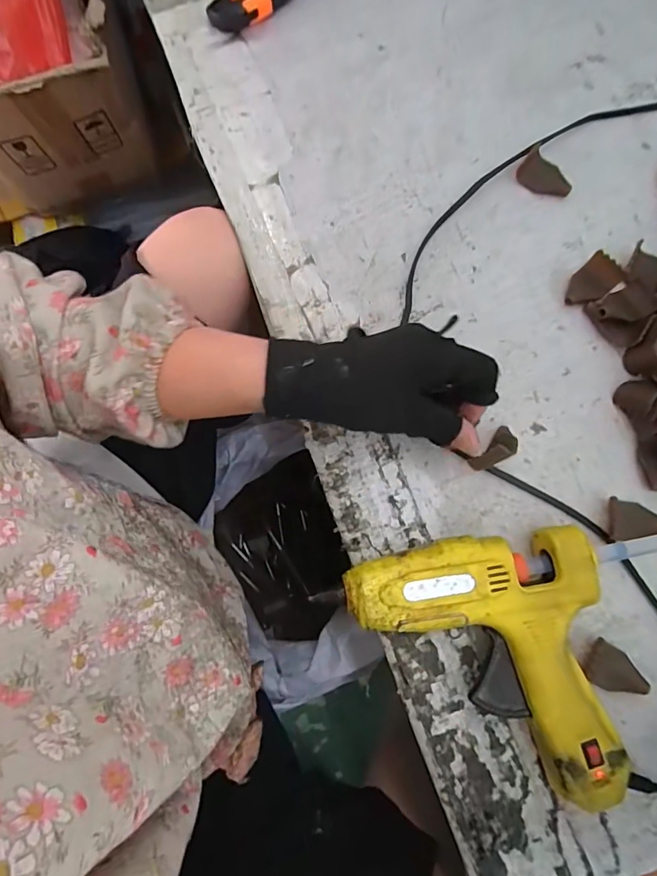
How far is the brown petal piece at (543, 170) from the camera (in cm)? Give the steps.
Edge pixels: (528, 153), (566, 196)
Physical span ≈ 4.4 cm
Span in the image = √((566 − 528)² + (196 − 153)²) = 57 px
Focal length ≈ 470 px
Depth = focal length × physical span / span in the image = 470 × 4.4 / 57 = 36.3 cm
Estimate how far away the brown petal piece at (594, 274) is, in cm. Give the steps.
Edge pixels: (566, 304), (614, 260)
Physical span ≈ 4.9 cm
Span in the image = √((614 − 566)² + (304 − 260)²) = 65 px
Depth = focal length × physical span / span in the image = 470 × 4.9 / 65 = 35.4 cm
